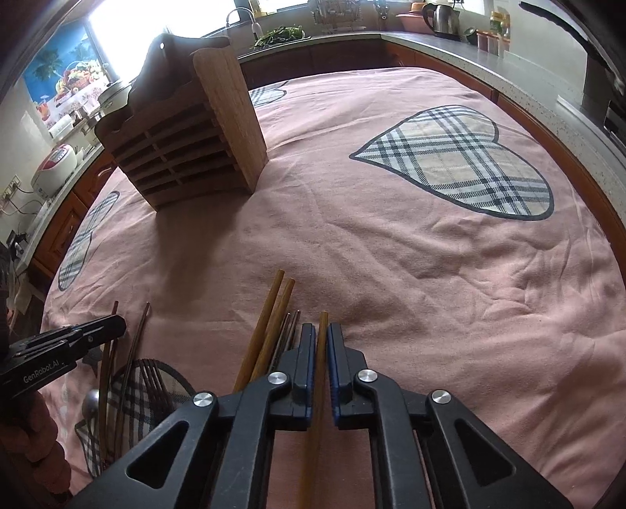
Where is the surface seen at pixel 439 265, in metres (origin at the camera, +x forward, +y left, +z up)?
(0.133, -0.073, 0.002)

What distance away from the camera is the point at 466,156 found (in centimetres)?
17.7

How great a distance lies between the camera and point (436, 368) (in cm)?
10.1

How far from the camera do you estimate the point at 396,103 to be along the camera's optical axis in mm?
262

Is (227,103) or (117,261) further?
(117,261)

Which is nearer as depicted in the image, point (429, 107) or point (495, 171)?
point (495, 171)

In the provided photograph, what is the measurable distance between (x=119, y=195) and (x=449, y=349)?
0.490m

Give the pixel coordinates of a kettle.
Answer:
(441, 17)

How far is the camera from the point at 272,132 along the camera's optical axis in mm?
268

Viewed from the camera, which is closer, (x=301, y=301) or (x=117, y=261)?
(x=301, y=301)

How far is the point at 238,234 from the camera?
0.588ft

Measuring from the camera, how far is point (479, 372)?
0.299 feet

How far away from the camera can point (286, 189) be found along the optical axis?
19.9 cm

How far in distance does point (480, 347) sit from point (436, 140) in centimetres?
20.1

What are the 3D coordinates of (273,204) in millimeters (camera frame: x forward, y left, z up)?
(191, 37, 52)

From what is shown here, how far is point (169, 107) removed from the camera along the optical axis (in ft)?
0.420

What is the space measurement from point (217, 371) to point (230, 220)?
0.123m

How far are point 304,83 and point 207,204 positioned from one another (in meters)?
0.365
